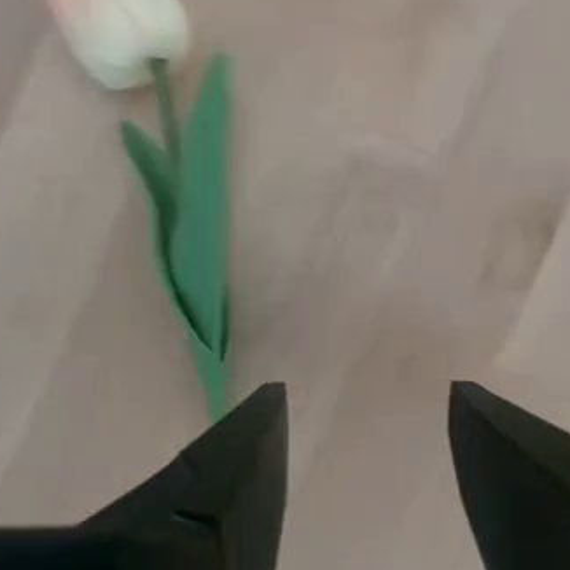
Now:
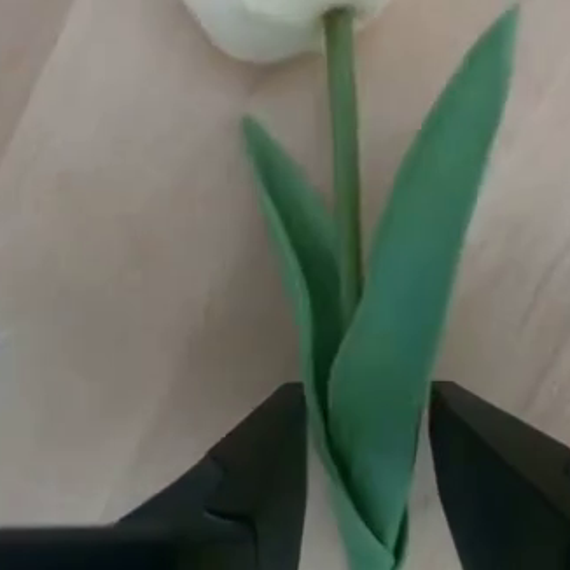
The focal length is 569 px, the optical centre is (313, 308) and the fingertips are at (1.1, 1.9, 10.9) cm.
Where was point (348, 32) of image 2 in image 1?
[165, 72]
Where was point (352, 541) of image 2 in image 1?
[196, 356]
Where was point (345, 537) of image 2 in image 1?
[193, 357]
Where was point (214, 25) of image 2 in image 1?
[96, 72]
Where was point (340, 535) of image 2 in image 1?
[191, 358]
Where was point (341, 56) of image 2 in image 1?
[163, 86]
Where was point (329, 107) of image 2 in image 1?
[161, 115]
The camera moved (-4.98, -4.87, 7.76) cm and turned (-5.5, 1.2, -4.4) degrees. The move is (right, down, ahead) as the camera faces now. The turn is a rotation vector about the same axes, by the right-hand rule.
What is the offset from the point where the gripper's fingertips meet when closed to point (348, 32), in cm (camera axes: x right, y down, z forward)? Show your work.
Match in image 1: (165, 72)
Lens distortion: small
Without the rotation = (165, 72) rotated by (5.5, -1.2, 4.4) degrees = (167, -8)
Parallax in x = 167 - 348 = -181 px
Pixels from centre = 167 - 313 = -146 px
Depth = (focal length * move right - pixels from centre * move ahead) / parallax = (569 * (-4.98) - (-146) * 7.76) / (-181) = (-2833.62 - (-1132.96)) / (-181) = -1700.66 / (-181) = 9.4 cm
Right of the camera = (x - centre x) * depth / focal length = (348 - 313) * 9.4 / 569 = 0.6 cm
Down from the camera = (y - centre y) * depth / focal length = (32 - 308) * 9.4 / 569 = -4.6 cm
From the fingertips = (right, down, depth) - fingertips = (0.6, -4.6, 9.4) - (1.1, 1.9, 10.9) = (-0.5, -6.5, -1.5) cm
Between the fingers? no
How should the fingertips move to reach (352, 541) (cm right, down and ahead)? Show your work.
Match in image 1: (196, 356)
Lens distortion: small
Without the rotation = (196, 356) rotated by (5.5, -1.2, 4.4) degrees = (183, 292)
Parallax in y = 292 - 541 = -249 px
Pixels from centre = 292 - 308 = -16 px
Depth = (focal length * move down - pixels from centre * move ahead) / parallax = (569 * (-4.87) - (-16) * 7.76) / (-249) = (-2771.03 - (-124.16)) / (-249) = -2646.87 / (-249) = 10.6 cm
Right of the camera = (x - centre x) * depth / focal length = (352 - 313) * 10.6 / 569 = 0.7 cm
Down from the camera = (y - centre y) * depth / focal length = (541 - 308) * 10.6 / 569 = 4.3 cm
From the fingertips = (right, down, depth) - fingertips = (0.7, 4.3, 10.6) - (1.1, 1.9, 10.9) = (-0.4, 2.4, -0.3) cm
Between the fingers? no
